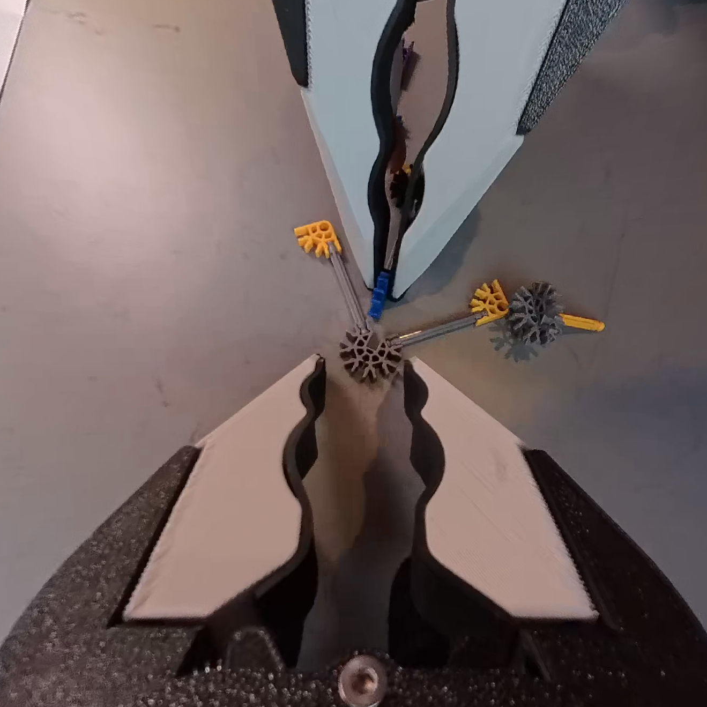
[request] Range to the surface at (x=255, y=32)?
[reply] 21.8 cm
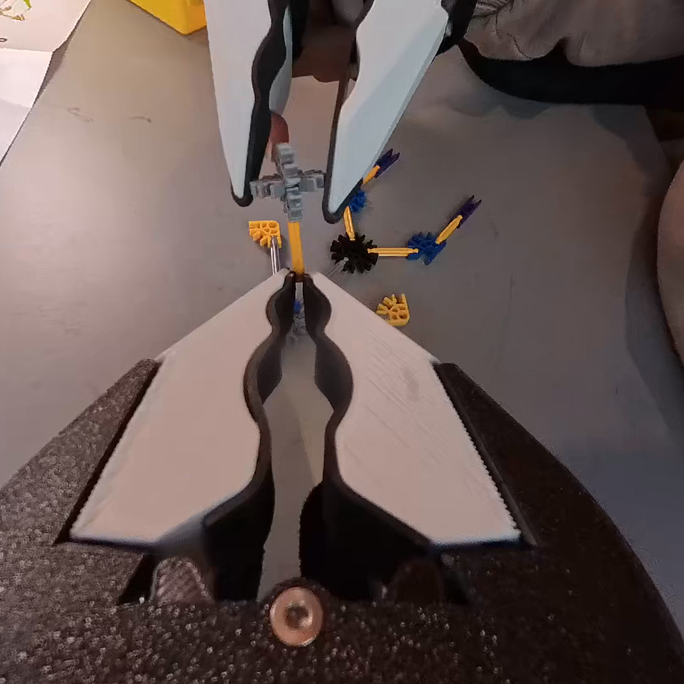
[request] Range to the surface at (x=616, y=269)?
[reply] 24.4 cm
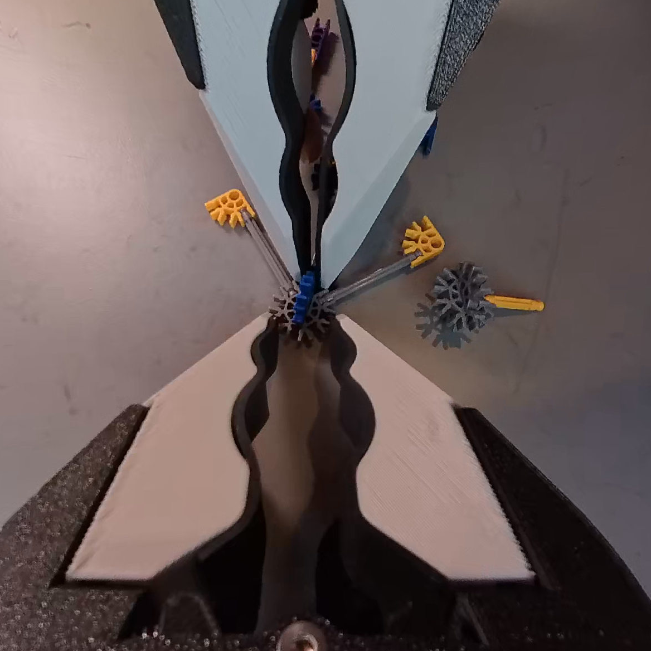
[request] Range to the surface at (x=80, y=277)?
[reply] 16.3 cm
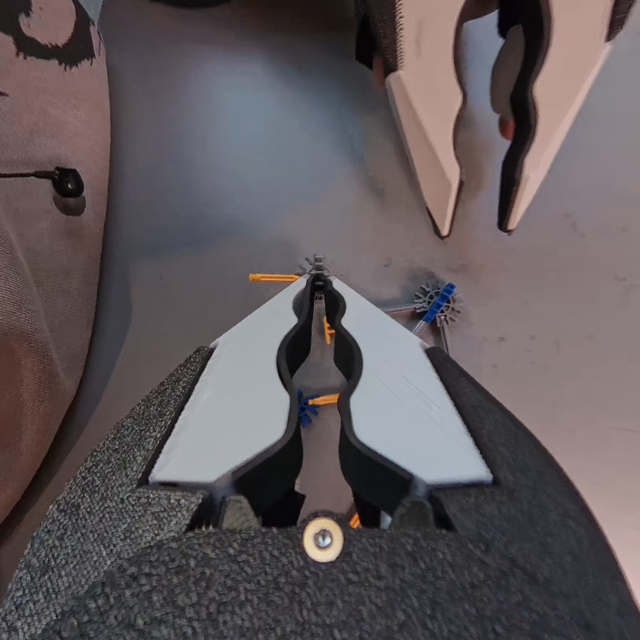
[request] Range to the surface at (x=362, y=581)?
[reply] 4.8 cm
